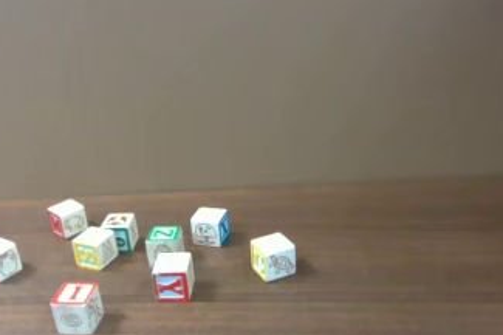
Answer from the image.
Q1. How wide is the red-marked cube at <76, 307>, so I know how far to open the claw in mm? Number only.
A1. 39

